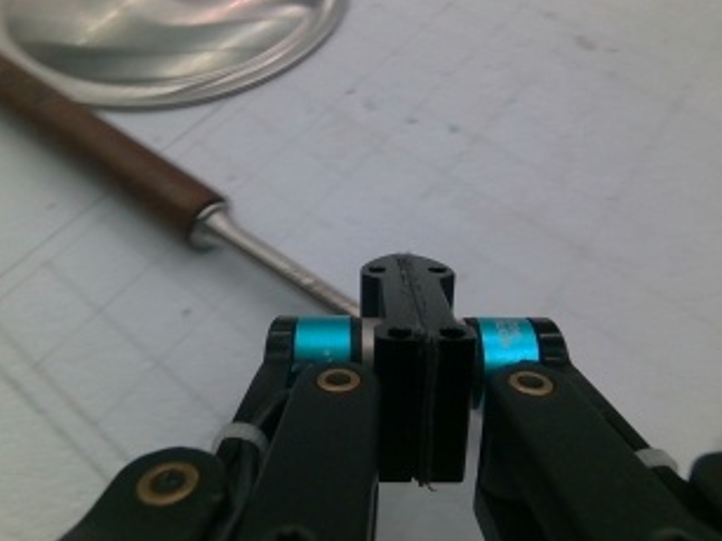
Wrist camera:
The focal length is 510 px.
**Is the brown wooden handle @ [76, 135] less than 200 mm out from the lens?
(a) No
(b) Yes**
(b) Yes

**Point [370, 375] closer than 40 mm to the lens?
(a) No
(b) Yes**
(a) No

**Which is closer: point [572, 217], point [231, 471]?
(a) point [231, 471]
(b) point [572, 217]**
(a) point [231, 471]

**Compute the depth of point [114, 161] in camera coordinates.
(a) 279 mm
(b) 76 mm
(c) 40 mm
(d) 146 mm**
(d) 146 mm

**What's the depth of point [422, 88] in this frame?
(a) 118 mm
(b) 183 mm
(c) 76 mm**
(b) 183 mm

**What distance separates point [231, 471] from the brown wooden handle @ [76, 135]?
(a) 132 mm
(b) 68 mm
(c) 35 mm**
(a) 132 mm

